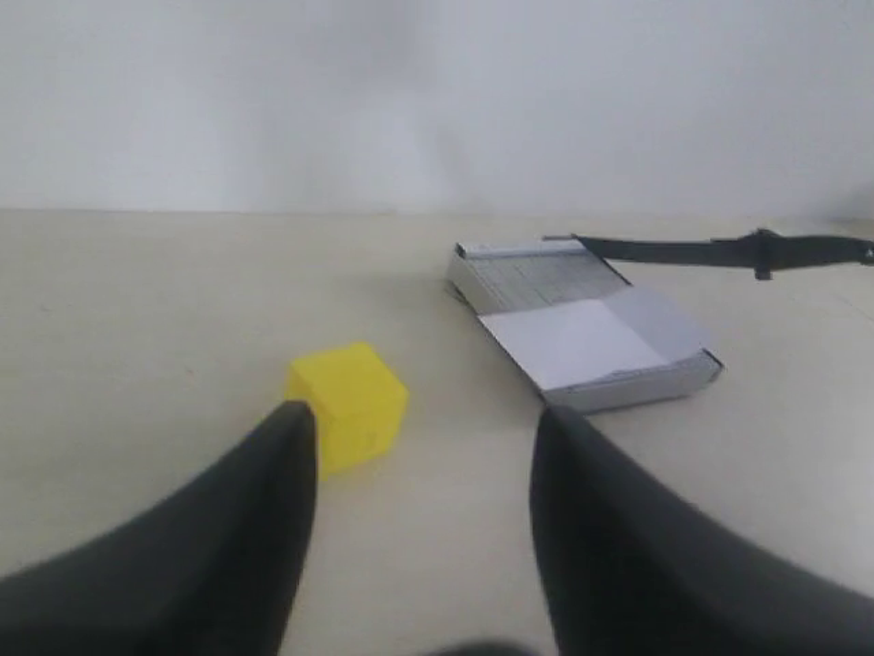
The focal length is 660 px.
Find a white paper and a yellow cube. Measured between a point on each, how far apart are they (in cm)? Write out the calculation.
White paper: pixel (581, 343), depth ≈ 59.5 cm
Yellow cube: pixel (351, 399), depth ≈ 43.4 cm
Offset across the image ≈ 19.1 cm
Depth offset = 59.5 − 43.4 = 16.1 cm
Straight-line distance = √(offset across the image² + depth offset²) = √(19.1² + 16.1²) = 25.0 cm
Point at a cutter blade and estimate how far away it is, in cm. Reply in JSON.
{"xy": [683, 249], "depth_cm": 65.3}
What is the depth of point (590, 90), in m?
0.812
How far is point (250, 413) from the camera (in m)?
0.486
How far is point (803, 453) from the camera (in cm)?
59.8
